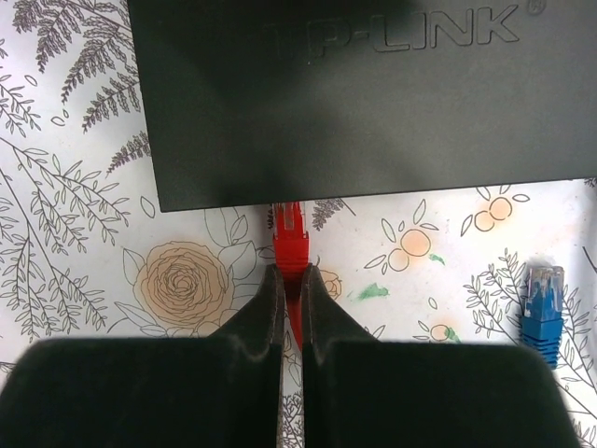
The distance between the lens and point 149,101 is 4.4 in.
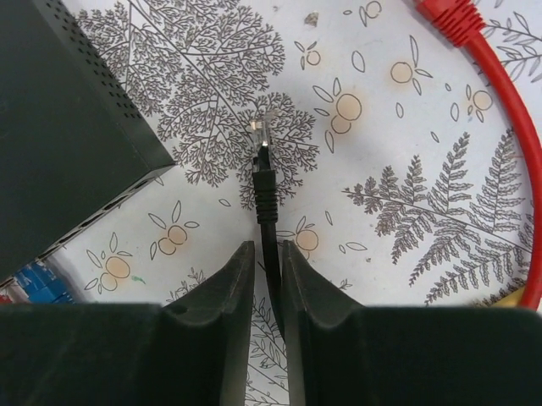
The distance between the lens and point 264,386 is 6.7 in.
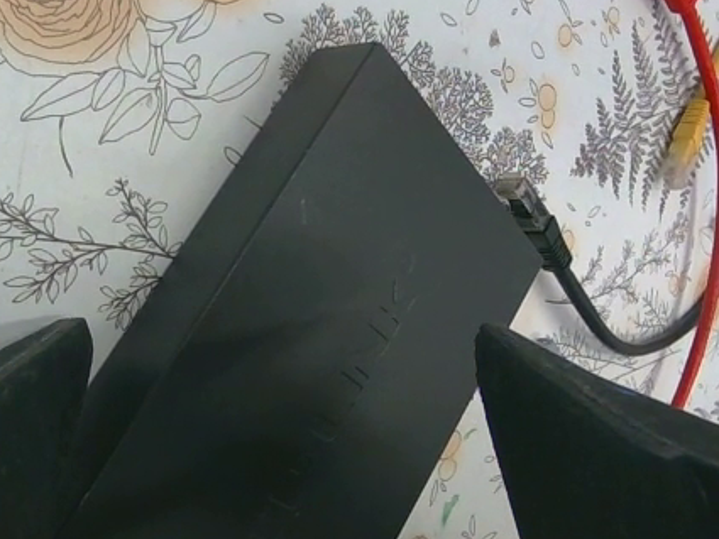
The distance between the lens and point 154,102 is 5.9 in.
